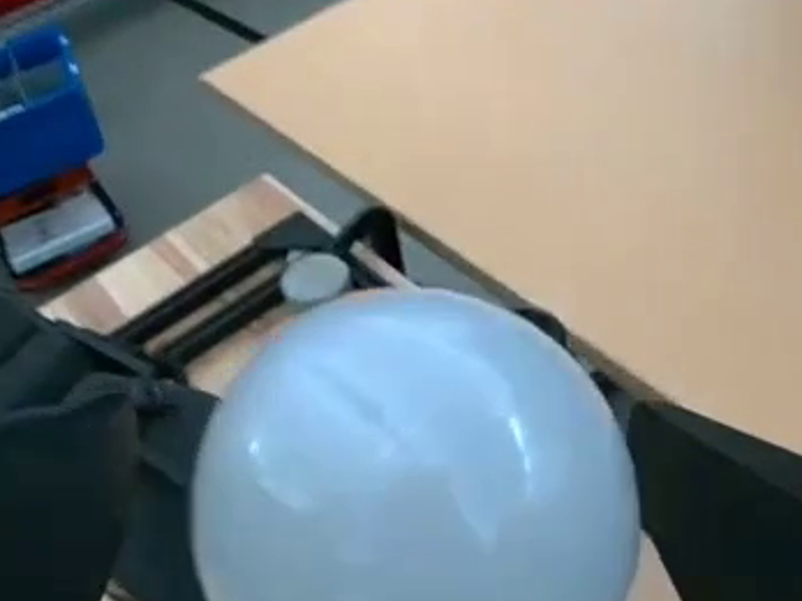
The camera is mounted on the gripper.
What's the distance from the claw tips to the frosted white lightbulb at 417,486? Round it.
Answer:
The frosted white lightbulb at 417,486 lies roughly 1 inch from the fingertips.
